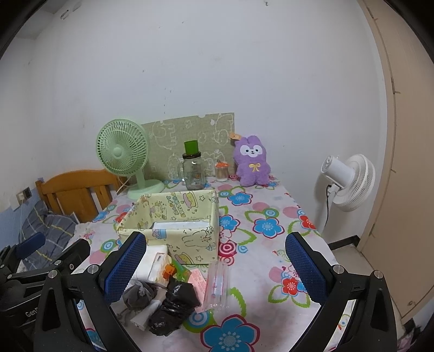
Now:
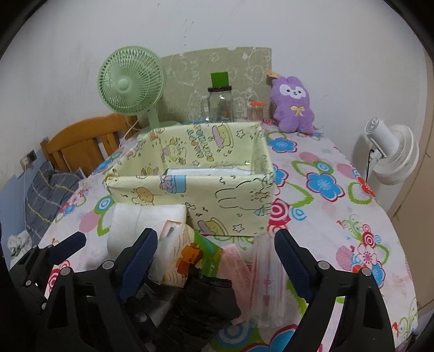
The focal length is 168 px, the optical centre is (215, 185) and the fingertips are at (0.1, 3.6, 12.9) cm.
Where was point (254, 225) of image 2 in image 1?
[208, 256]
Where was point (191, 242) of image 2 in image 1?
[169, 263]
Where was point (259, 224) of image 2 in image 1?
[211, 255]
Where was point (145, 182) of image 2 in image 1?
[143, 232]
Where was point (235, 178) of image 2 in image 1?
[191, 230]
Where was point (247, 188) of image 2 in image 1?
[198, 235]
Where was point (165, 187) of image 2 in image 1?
[155, 235]
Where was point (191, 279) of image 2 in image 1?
[170, 282]
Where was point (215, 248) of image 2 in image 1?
[184, 269]
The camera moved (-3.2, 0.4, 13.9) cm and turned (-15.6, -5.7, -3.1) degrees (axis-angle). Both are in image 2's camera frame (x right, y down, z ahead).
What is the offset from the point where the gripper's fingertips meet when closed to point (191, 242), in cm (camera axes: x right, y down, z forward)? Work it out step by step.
In image 1: (169, 263)
Lens distortion: too large to triangulate
Depth: about 13.0 cm
Right of the camera: about -2.0 cm
Down from the camera: about 4.7 cm
Offset = (right, down, depth) - fingertips = (-2.0, 4.7, 13.0) - (0.1, 3.6, 12.9) = (-2.1, 1.1, 0.1) cm
Would closing now pinch that exact spot? maybe
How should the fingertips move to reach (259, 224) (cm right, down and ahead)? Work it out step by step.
In image 1: (211, 255)
Lens distortion: too large to triangulate
Depth: about 18.3 cm
Right of the camera: about 5.0 cm
Down from the camera: about 4.5 cm
Offset = (right, down, depth) - fingertips = (5.0, 4.5, 18.3) - (0.1, 3.6, 12.9) = (4.9, 0.9, 5.4) cm
Would closing now pinch that exact spot? no
